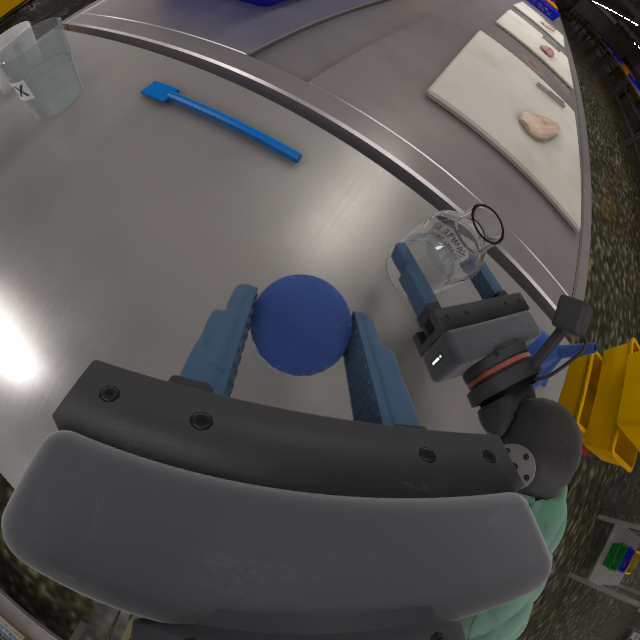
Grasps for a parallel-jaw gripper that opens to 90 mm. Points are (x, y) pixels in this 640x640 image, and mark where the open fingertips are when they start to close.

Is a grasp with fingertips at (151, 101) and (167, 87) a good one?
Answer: No

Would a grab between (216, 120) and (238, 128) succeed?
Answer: No

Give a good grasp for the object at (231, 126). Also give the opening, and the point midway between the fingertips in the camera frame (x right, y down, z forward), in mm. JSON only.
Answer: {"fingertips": [[205, 124], [222, 110]], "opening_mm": 34, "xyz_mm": [-137, -262, 323]}

